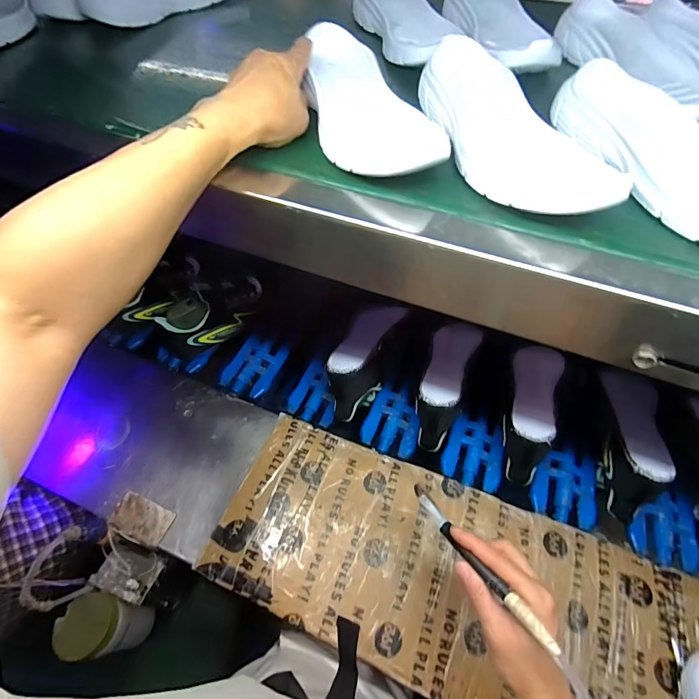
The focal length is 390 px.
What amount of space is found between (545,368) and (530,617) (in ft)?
1.34

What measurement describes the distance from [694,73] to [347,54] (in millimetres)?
401

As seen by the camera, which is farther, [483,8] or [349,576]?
[483,8]

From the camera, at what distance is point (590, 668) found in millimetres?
452

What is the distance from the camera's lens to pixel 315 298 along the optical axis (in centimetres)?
76.6

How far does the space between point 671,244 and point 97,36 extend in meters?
0.81

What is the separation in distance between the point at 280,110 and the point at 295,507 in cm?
48.5

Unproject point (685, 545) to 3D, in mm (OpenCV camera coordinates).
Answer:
(488, 285, 563)

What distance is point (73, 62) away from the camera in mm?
623

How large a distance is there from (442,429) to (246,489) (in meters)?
0.31

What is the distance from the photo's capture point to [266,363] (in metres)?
0.74

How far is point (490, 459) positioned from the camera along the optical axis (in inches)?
25.06

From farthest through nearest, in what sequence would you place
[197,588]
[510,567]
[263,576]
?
[197,588] → [263,576] → [510,567]

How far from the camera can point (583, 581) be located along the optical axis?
19.70 inches

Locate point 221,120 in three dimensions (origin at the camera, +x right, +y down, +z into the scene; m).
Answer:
(-0.106, -0.189, 0.321)

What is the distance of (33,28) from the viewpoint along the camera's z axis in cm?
59.2

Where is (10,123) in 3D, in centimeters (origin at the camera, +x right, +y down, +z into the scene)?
(-47.4, -31.6, 54.3)

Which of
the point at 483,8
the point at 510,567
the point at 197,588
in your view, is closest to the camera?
the point at 510,567

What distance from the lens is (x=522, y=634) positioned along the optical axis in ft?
1.09

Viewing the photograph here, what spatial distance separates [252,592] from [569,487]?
1.593 ft

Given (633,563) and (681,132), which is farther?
(633,563)

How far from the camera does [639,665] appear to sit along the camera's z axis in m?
0.45
